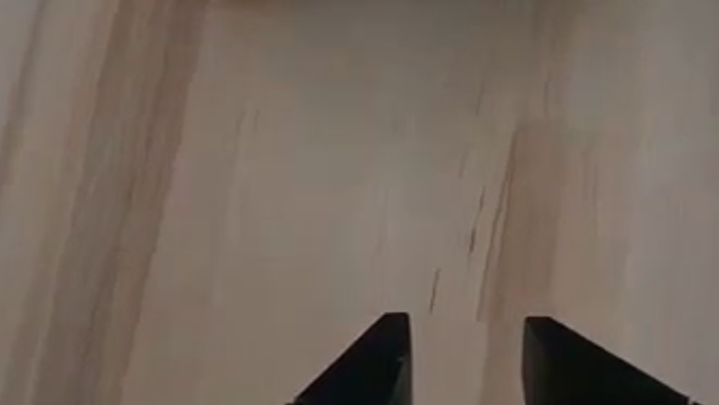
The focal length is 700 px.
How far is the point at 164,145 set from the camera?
0.229 meters

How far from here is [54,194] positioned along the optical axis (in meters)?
0.223

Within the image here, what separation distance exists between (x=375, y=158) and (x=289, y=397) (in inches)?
3.29

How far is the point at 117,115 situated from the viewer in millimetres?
229

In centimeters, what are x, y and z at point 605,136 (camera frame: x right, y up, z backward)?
(8.9, 2.4, -24.7)

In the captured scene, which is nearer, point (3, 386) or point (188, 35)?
point (3, 386)

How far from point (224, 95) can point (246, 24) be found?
25 mm

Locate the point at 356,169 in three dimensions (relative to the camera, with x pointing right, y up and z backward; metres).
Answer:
(-0.001, 0.011, -0.236)

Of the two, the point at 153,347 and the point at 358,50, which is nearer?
the point at 153,347

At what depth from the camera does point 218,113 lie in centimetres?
23.3

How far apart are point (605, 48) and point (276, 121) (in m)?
0.122

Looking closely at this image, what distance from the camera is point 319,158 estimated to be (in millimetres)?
235

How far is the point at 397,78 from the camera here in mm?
241

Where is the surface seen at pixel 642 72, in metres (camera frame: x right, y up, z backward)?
(0.104, 0.048, -0.252)

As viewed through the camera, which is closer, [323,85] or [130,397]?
[130,397]

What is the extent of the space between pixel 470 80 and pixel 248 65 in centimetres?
7.6

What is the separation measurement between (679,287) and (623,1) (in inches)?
4.22

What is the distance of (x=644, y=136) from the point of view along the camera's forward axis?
249 mm

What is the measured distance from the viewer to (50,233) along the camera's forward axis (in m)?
0.222

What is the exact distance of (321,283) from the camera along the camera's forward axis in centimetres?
22.9

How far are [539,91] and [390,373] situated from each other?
185mm
